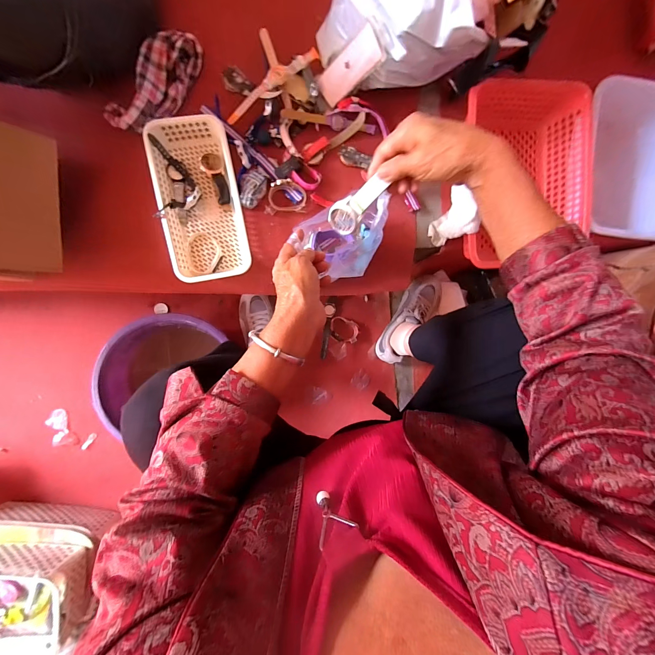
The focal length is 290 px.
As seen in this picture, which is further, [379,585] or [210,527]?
[210,527]

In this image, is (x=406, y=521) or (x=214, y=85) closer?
(x=406, y=521)

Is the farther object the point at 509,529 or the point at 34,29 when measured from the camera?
the point at 34,29

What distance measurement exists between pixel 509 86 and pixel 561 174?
0.647ft

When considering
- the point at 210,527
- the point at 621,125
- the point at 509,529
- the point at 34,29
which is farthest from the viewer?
the point at 621,125

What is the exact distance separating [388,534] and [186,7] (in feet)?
2.87

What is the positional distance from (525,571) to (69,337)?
2.959 feet

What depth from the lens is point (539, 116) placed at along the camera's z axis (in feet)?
1.91

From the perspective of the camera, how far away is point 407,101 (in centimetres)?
58.3

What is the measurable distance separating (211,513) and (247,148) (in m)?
0.57

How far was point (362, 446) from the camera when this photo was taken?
286 millimetres

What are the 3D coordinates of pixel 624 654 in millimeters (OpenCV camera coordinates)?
(106, 116, 102)

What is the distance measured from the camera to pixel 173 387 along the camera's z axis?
0.848 feet

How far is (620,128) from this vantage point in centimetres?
62.6

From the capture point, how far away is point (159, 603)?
0.576ft

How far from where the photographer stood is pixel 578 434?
0.19 metres

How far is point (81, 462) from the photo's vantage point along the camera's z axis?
702 mm

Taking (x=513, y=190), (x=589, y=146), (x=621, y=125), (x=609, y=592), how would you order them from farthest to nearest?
(x=621, y=125) → (x=589, y=146) → (x=513, y=190) → (x=609, y=592)

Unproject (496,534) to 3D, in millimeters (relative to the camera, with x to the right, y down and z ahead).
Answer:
(84, 104, 144)

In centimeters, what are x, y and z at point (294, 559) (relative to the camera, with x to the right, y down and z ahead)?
(-2.2, 15.9, 19.8)

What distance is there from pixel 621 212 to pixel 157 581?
0.99 meters

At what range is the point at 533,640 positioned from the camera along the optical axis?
0.387 ft

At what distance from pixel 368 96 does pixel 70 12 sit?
46.0 cm
